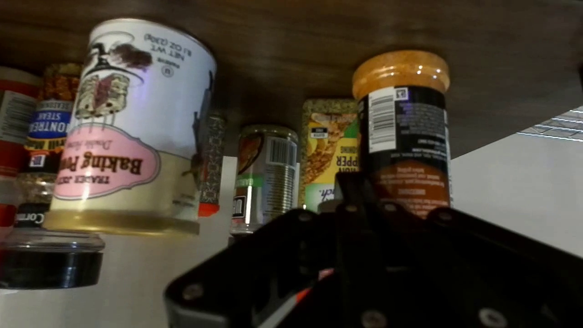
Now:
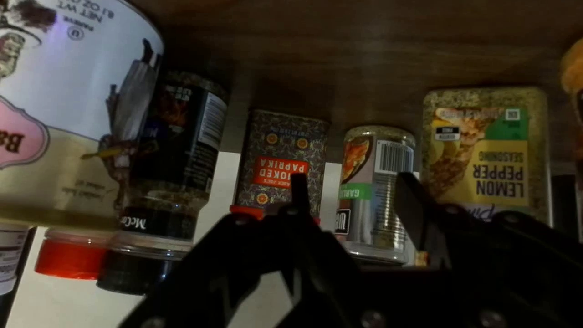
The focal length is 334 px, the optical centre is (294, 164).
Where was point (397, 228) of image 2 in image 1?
[284, 209]
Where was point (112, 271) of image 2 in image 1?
[8, 268]
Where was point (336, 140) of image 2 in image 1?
[231, 135]
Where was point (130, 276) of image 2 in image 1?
[31, 271]
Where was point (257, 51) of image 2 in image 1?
hidden
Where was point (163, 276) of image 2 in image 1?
[69, 268]
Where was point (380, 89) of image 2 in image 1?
[269, 95]
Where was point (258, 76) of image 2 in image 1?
hidden
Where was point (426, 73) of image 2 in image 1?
[304, 85]
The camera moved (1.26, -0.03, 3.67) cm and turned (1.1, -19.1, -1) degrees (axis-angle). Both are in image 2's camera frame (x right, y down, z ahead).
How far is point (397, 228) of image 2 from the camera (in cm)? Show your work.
Same point in image 1: (284, 209)
Lens distortion: small
With the camera's turn undone = (284, 209) rotated by (-1.1, 19.1, 1) degrees = (398, 219)
Parallax in y = 219 - 228 = -9 px, too small to triangulate
Depth ≈ 23.6 cm
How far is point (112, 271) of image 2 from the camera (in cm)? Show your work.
Same point in image 1: (8, 268)
Lens distortion: small
With the camera's turn undone = (8, 268) rotated by (-1.1, 19.1, 1) degrees = (160, 252)
Parallax in x = 160 - 112 = 48 px
Pixels from centre = 160 - 294 = -134 px
Depth = (focal length × move right - pixels from centre × move ahead) / parallax = (334 × 1.26 - (-134) × 3.67) / 48 = (420.84 - (-491.78)) / 48 = 912.62 / 48 = 19.0 cm
